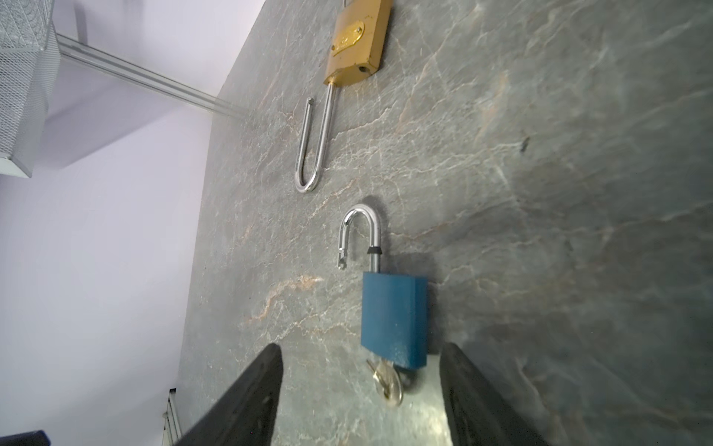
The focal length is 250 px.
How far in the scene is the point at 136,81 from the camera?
63.2 centimetres

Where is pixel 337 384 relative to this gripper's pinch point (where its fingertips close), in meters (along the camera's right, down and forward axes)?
(-0.013, 0.047, 0.060)

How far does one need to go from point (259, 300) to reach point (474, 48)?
271 mm

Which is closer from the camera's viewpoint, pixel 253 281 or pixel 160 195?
pixel 253 281

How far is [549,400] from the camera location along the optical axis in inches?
3.09

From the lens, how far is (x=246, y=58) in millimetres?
468

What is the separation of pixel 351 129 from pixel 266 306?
182 millimetres

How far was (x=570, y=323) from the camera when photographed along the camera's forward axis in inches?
3.04

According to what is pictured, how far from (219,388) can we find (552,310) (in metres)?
0.397

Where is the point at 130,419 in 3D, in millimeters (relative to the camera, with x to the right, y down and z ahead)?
(-516, 428, 560)

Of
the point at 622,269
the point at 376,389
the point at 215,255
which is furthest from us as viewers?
the point at 215,255

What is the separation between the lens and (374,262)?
0.441 feet

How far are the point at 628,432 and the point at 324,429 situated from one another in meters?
0.151

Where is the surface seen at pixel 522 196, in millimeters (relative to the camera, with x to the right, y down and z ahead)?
(59, -6, 92)

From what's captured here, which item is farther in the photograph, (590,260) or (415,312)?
(415,312)

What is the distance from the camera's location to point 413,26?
0.477ft

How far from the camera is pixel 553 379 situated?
0.257ft

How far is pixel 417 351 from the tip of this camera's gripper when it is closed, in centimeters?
2.6

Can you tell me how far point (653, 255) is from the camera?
6.7 centimetres

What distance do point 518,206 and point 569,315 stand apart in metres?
0.036

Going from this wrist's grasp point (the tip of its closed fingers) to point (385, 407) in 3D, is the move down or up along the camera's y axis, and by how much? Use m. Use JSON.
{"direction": "down", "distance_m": 0.040}

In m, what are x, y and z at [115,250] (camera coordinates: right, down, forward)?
(-0.562, 0.077, 0.573)

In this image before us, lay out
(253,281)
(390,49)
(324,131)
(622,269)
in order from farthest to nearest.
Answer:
(253,281) → (324,131) → (390,49) → (622,269)

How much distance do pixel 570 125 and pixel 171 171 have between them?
810 mm

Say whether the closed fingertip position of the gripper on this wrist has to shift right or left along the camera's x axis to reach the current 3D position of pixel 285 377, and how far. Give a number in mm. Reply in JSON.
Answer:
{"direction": "left", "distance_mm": 61}

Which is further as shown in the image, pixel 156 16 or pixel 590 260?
pixel 156 16

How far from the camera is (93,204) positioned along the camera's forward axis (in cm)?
56.2
